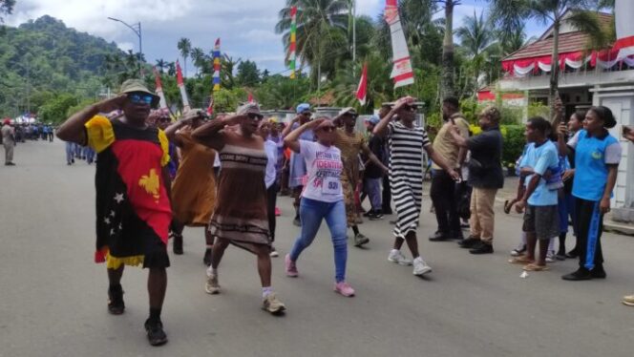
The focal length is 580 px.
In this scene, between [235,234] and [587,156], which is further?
[587,156]

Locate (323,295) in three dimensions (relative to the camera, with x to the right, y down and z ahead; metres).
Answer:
(0.06, 1.06, 5.24)

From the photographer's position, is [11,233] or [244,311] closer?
[244,311]

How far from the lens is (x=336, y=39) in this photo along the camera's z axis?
130ft

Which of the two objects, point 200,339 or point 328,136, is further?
point 328,136

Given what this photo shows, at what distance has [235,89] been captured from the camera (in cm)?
4375

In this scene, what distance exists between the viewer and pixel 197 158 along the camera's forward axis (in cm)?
626

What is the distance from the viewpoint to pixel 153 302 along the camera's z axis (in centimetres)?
406

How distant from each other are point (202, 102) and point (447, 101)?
50.7 meters

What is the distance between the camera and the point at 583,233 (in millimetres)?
5754

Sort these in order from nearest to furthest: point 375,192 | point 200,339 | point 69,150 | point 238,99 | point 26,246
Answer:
point 200,339
point 26,246
point 375,192
point 69,150
point 238,99

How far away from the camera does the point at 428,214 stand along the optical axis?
10.3 meters

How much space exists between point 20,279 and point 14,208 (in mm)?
5563

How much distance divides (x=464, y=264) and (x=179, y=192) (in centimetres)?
328

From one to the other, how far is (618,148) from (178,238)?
4936 mm

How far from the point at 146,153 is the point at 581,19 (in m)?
19.9

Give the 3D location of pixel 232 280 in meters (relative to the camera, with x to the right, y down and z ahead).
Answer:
(-0.83, 1.00, 5.68)

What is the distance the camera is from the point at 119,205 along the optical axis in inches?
160

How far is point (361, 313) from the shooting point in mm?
4738

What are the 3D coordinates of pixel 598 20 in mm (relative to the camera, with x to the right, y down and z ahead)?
(9890, -5558, 20250)

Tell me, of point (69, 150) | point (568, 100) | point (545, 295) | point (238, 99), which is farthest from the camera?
point (238, 99)

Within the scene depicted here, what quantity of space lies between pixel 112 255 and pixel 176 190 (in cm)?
217

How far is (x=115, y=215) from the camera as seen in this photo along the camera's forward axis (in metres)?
4.07
